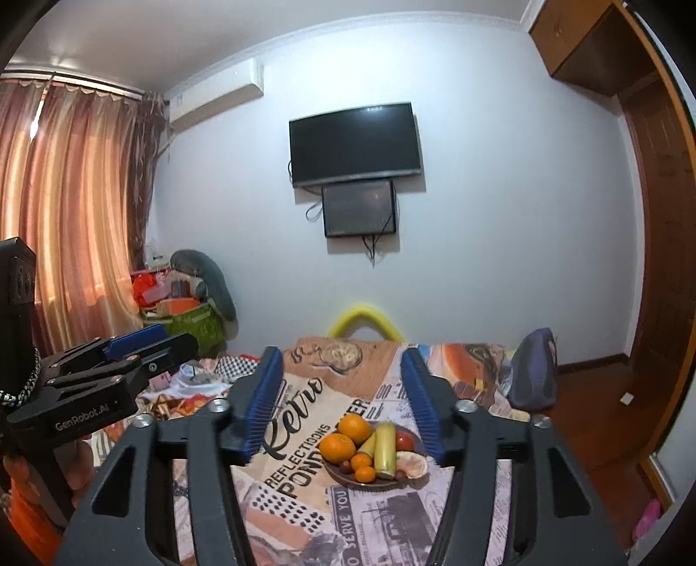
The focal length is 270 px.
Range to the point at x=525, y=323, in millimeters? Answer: about 1338 millimeters
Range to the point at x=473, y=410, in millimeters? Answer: about 79 millimeters
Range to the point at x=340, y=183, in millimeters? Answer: about 1400 millimeters
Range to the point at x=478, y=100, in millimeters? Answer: about 1137 millimeters
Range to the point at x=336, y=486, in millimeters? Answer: about 365 millimeters
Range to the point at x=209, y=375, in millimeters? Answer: about 853 millimeters
